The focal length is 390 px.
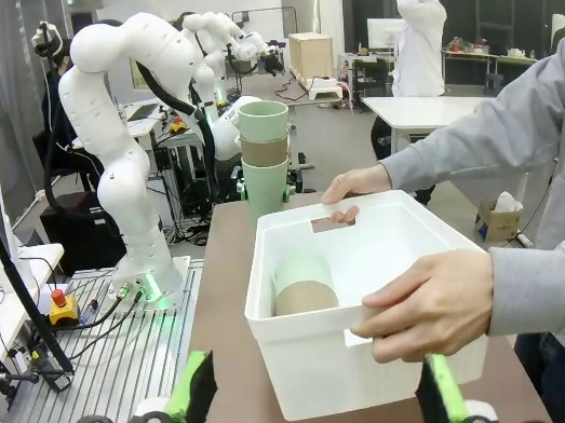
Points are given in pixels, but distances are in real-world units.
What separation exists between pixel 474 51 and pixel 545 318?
5.315m

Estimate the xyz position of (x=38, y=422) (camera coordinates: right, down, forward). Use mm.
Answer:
(-581, 487, 709)

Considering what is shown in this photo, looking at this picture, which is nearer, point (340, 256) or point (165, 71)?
point (340, 256)

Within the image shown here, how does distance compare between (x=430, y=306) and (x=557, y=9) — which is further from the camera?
(x=557, y=9)

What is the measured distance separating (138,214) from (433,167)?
67.2 cm

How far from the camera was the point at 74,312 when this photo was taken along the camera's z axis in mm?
986

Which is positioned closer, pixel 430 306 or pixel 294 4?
pixel 430 306

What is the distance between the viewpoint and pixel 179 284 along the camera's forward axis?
1099 millimetres

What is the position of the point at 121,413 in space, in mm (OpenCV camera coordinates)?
(-365, 450, 756)

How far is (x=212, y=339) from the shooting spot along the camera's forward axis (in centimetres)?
73.1

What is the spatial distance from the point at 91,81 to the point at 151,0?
4.493 metres

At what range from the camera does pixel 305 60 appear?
226.8cm

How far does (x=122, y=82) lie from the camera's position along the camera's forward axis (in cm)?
330.8

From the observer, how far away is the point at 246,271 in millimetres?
899

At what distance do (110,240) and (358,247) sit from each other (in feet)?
6.830

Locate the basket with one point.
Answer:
(345, 369)

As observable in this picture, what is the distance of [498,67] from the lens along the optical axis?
4.582 meters

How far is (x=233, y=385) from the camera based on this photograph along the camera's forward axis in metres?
0.623
